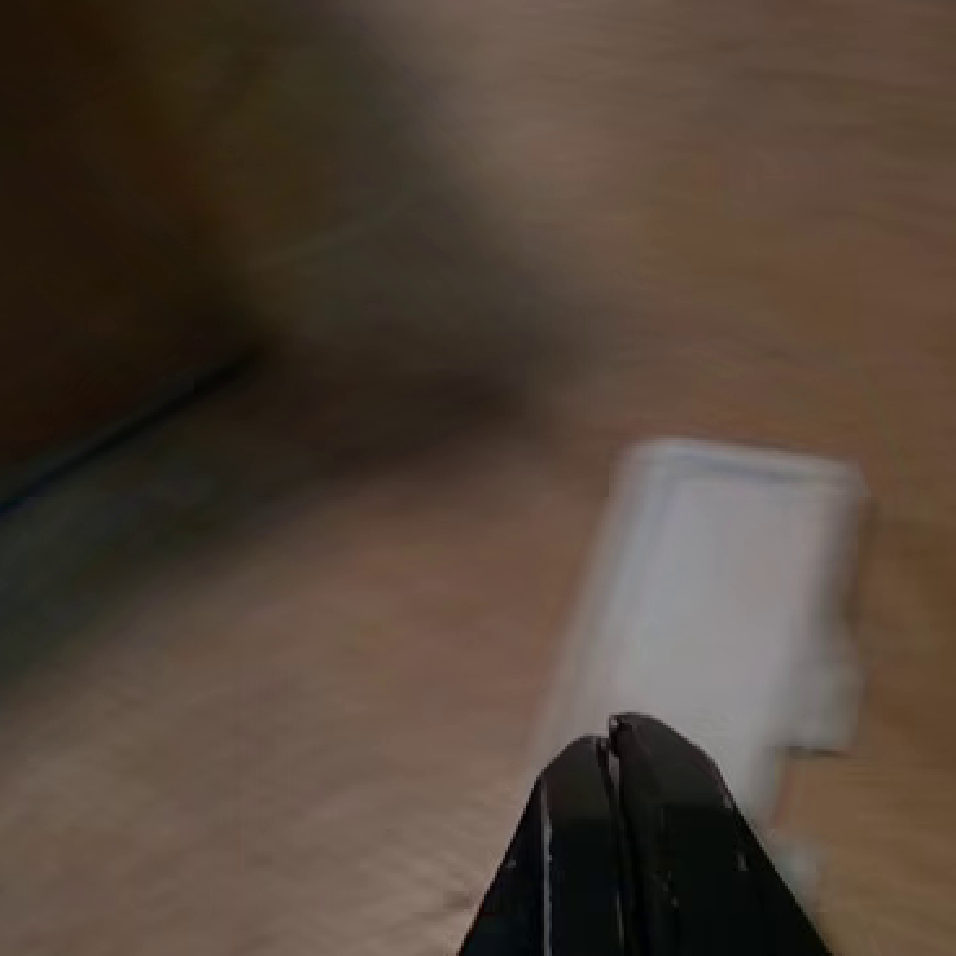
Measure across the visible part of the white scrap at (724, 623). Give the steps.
Real size ~ 3.2 cm
Edges: (581, 587), (855, 657)
Size in the image = sqrt((855 - 581)**2 + (657 - 587)**2) = 283 px
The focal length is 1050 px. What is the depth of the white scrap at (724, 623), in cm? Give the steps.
Depth = focal length * real size / size in the image = 1050 * 3.2 / 283 = 11.9 cm
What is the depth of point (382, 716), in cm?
12.4
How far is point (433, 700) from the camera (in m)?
0.123
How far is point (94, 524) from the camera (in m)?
0.141
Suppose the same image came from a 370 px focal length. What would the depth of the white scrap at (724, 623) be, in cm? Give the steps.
Depth = focal length * real size / size in the image = 370 * 3.2 / 283 = 4.2 cm
